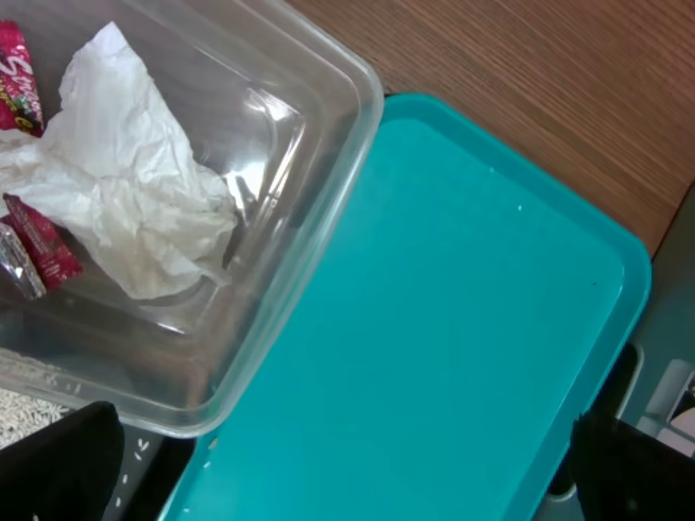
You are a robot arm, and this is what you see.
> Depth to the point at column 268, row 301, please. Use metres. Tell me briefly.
Somewhere near 0.221m.
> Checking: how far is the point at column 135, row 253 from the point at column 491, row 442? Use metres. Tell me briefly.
It's about 0.320m.
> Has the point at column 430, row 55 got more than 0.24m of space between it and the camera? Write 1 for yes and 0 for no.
1
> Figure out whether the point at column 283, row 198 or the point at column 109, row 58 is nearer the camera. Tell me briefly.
The closer one is the point at column 109, row 58.
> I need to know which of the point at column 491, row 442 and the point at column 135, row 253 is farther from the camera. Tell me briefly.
The point at column 491, row 442, by depth.
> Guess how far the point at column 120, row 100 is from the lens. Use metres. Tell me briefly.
The point at column 120, row 100 sits about 0.239m away.
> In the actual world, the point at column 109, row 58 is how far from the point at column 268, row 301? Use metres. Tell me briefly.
~0.149m
